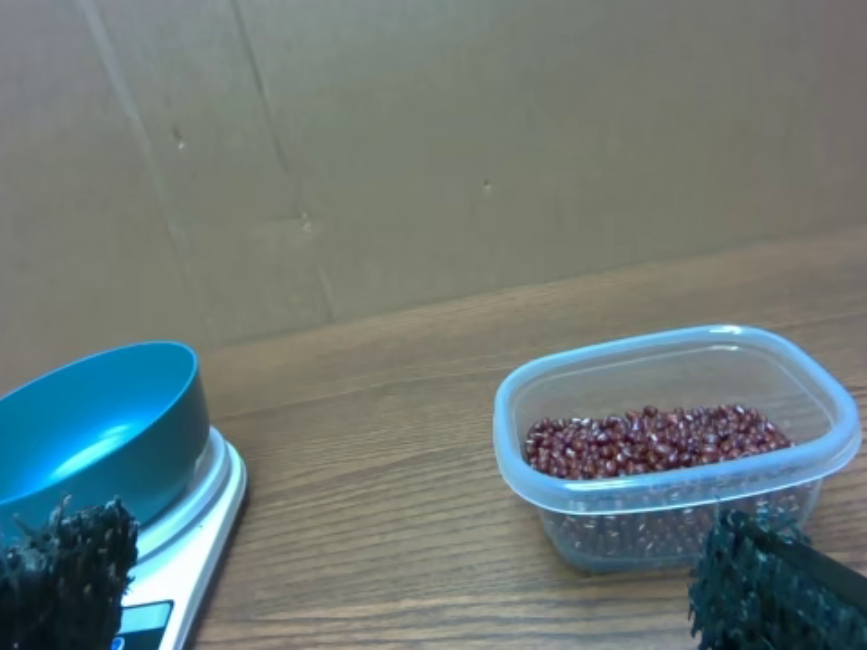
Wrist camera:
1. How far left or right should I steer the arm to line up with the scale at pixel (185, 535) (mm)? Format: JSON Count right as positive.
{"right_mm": -145}
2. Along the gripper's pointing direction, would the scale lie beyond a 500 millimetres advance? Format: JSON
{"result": false}
